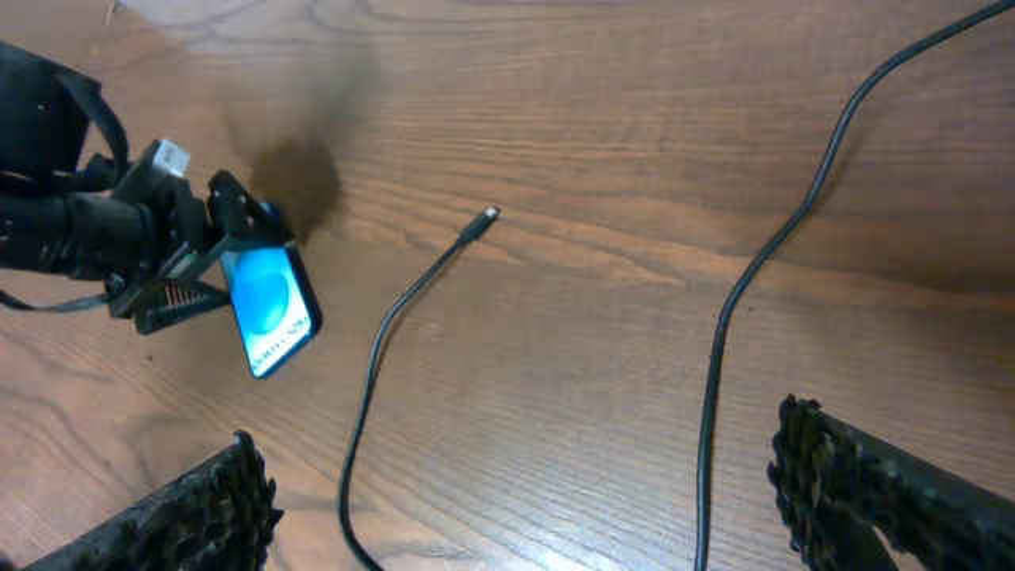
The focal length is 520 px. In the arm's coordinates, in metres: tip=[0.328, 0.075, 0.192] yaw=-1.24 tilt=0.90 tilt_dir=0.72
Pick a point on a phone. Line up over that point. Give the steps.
Phone: pixel (276, 308)
Spot straight below the gripper: (671, 483)
Offset right in the image ≈ -0.296 m
Offset up in the image ≈ 0.132 m
Image right, in the arm's axes = (cos(yaw), sin(yaw)) = (cos(-1.24), sin(-1.24)) = (0.325, -0.946)
Image up, in the arm's axes = (-sin(yaw), cos(yaw)) = (0.946, 0.325)
Move = offset right * image right + offset up * image up = -0.296 * (0.325, -0.946) + 0.132 * (0.946, 0.325) = (0.029, 0.323) m
Goal = tip + move = (0.328, 0.075) + (0.029, 0.323) = (0.357, 0.398) m
Length of the move = sqrt(0.029^2 + 0.323^2) = 0.324 m
Lined up already (within 0.02 m)? 0.324 >= 0.02, so no
